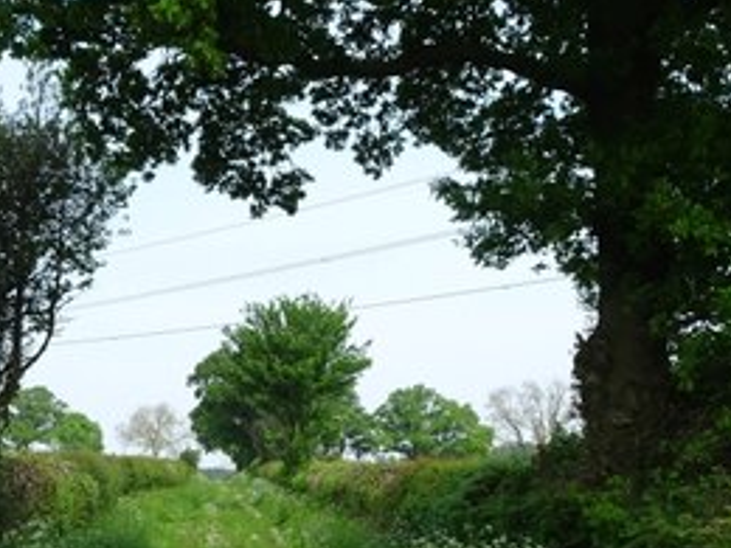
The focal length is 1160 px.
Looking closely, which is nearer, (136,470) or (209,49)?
(209,49)

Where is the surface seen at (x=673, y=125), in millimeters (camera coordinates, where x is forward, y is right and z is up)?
(14777, 3684, 1801)

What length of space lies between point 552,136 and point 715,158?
277cm

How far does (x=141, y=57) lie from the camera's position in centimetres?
1502

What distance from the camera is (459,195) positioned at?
17.8 metres

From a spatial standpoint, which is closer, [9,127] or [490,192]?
[490,192]

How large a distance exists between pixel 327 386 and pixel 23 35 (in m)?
48.8

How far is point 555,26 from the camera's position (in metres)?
16.7

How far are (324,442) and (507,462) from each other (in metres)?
41.6

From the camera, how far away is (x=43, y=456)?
33712mm

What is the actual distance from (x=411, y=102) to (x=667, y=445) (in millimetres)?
6997

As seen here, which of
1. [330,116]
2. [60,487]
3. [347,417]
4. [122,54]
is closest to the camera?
[122,54]

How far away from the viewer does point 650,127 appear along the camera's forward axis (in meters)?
15.0

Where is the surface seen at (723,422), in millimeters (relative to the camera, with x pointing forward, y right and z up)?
(14730, 4297, -1825)

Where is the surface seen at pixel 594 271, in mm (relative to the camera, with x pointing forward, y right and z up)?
(16607, 3117, 27)

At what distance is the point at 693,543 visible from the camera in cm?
1131

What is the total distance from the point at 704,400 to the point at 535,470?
4.53 metres

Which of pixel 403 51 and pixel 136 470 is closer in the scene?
pixel 403 51

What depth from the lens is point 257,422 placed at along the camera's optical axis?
256 feet

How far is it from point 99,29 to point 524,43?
6.83m

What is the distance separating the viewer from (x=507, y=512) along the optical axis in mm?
18105

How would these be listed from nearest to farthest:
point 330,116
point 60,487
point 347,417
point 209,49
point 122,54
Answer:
1. point 209,49
2. point 122,54
3. point 330,116
4. point 60,487
5. point 347,417

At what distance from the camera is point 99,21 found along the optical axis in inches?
510
